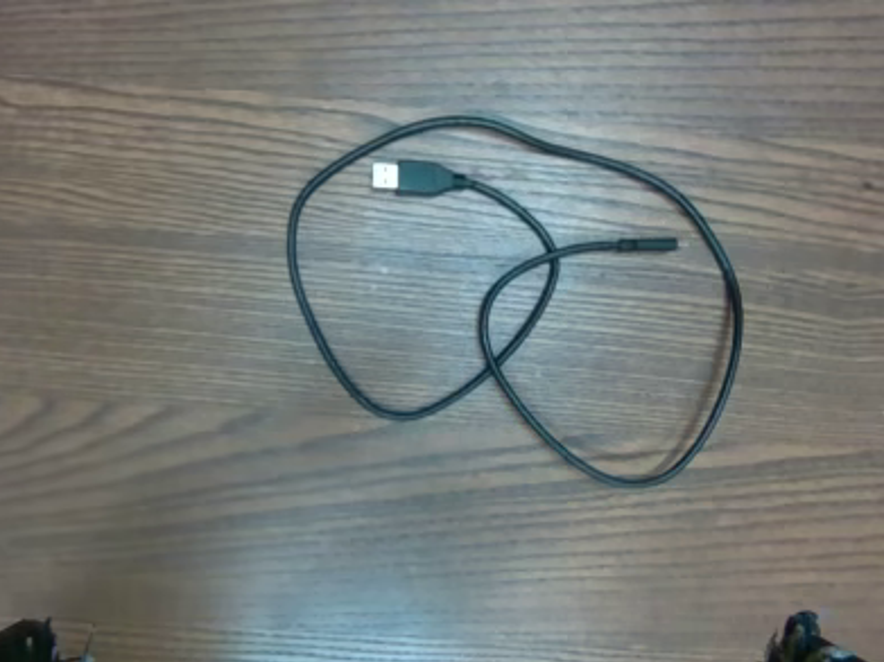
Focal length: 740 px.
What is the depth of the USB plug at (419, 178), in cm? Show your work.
Physical size ≈ 4.6 cm
Opposite edges: (374, 178), (464, 178)
Apparent size = 464 − 374 = 90 px
Distance = focal length × physical size / apparent size = 740 × 4.6 / 90 = 37.8 cm
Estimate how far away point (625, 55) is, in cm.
37.8
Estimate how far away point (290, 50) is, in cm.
37.2
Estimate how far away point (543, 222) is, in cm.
38.6
